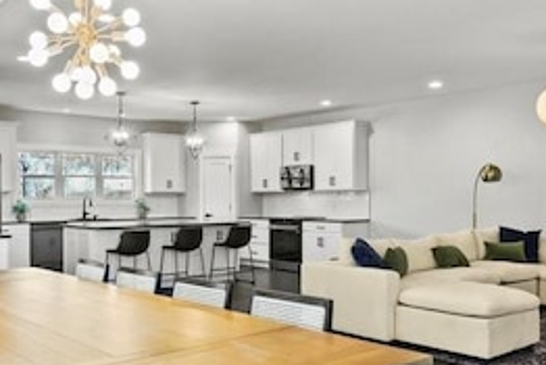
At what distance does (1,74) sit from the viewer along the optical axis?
264 inches

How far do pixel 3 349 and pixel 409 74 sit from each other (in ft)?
19.1

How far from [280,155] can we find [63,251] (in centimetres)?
377

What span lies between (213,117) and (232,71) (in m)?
3.69

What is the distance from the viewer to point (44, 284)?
11.7 feet

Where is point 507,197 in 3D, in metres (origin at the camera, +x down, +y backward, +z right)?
(0.19, -7.97, 2.92)

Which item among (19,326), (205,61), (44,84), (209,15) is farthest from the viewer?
(44,84)

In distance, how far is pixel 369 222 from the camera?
9505mm

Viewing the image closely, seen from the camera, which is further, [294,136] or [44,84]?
[294,136]

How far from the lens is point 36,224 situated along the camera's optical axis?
344 inches

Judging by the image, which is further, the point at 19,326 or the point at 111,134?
the point at 111,134

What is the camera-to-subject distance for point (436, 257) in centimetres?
644

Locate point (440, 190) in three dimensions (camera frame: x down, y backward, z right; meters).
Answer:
(0.12, -8.61, 2.26)

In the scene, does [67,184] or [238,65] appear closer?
[238,65]

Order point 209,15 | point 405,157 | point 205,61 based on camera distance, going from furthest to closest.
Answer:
point 405,157, point 205,61, point 209,15

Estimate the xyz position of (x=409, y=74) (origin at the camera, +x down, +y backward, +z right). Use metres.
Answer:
(-1.20, -7.06, 1.50)

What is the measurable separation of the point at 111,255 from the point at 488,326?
555 cm

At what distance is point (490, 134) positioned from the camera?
8.09 metres

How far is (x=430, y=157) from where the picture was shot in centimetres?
874

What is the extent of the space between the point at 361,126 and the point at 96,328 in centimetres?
753

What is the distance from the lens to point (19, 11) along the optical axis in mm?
4622

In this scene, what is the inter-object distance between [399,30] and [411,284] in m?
2.13

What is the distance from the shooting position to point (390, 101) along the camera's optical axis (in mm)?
9009
